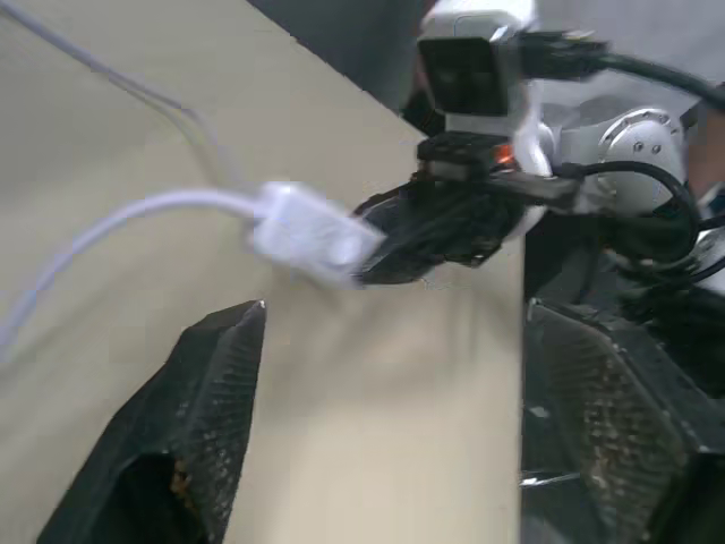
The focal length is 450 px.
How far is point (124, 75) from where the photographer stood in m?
0.33

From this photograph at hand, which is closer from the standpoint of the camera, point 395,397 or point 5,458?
point 5,458

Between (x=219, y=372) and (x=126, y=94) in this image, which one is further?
(x=126, y=94)

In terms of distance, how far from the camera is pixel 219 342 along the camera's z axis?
75mm

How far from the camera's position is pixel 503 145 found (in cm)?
20.2

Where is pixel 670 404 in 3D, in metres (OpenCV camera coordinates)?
(0.043, 0.018, 0.062)

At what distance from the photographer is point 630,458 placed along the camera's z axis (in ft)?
0.22

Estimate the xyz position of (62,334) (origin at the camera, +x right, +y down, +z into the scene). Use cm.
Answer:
(-12.8, 2.6, 18.8)

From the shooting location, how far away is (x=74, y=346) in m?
0.19

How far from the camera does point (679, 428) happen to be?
0.06 m

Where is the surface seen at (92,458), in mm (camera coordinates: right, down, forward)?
(-36, 25, 59)

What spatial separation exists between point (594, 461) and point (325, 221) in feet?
0.35

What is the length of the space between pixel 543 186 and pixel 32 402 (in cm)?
21.7

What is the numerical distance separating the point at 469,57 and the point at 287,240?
0.362ft

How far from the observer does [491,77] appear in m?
0.18

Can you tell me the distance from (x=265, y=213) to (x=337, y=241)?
3.0 cm

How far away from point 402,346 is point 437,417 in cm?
5.0

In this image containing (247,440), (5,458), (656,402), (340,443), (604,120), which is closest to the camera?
(656,402)

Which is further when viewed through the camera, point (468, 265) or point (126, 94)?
point (126, 94)

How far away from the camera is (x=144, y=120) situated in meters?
0.31

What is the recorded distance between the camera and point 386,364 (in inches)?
10.79

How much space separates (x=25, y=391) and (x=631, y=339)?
0.20 m

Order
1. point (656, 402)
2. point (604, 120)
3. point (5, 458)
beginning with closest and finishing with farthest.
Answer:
1. point (656, 402)
2. point (5, 458)
3. point (604, 120)
